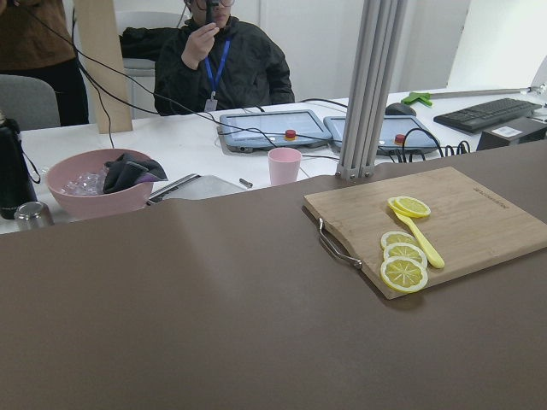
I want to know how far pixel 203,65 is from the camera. 141.6cm
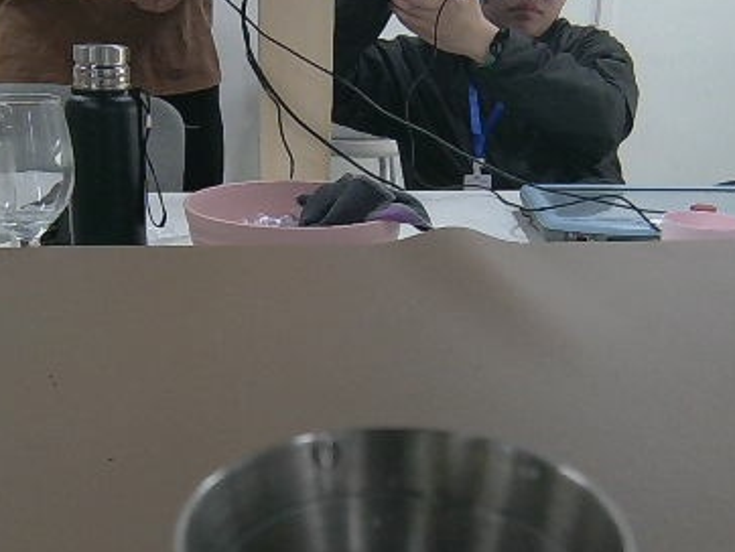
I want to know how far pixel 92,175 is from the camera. 83.7cm
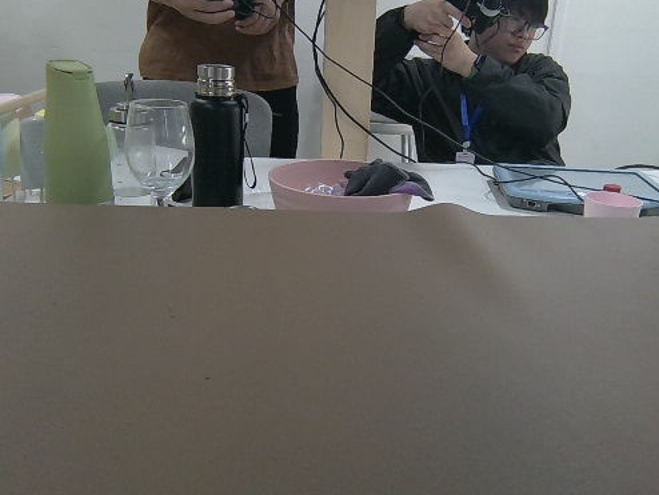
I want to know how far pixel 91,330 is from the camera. 40.7cm
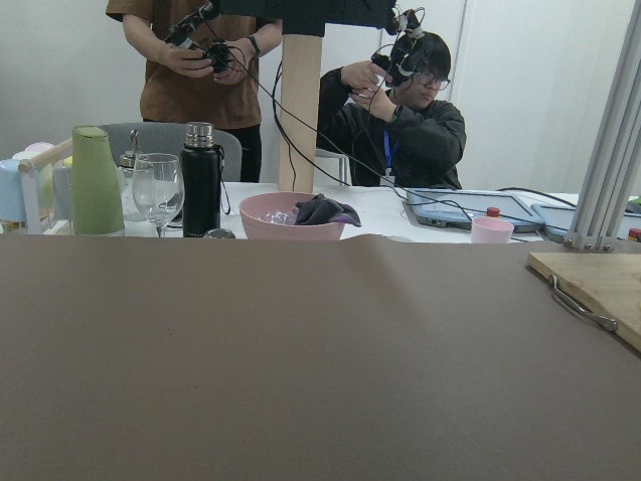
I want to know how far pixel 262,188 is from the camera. 130.7cm
